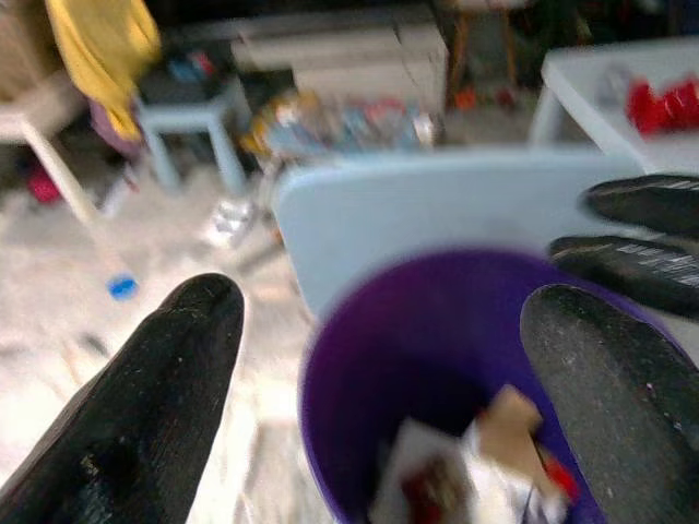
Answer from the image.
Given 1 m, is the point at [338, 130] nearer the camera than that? No
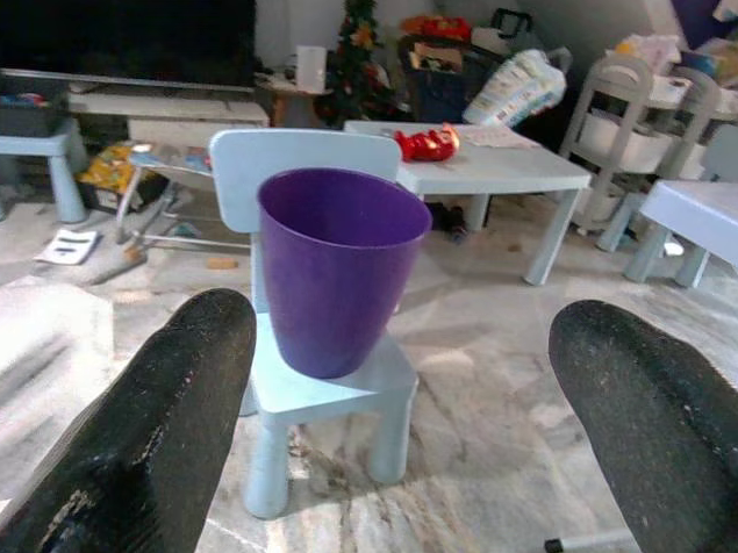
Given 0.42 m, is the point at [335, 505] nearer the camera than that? No
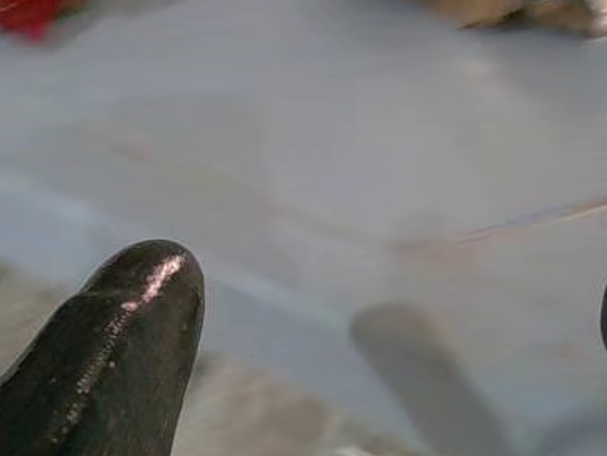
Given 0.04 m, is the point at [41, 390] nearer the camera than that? No
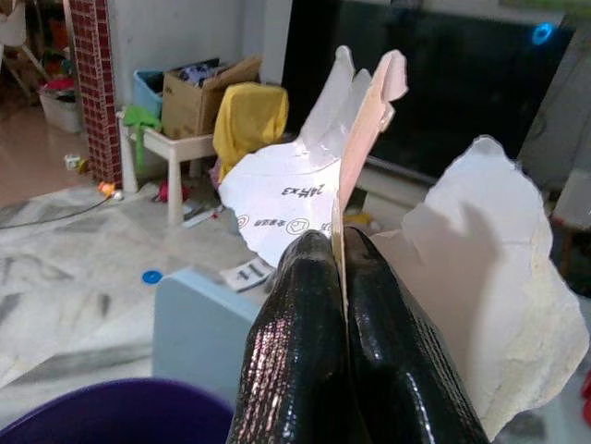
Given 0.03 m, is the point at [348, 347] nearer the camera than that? No
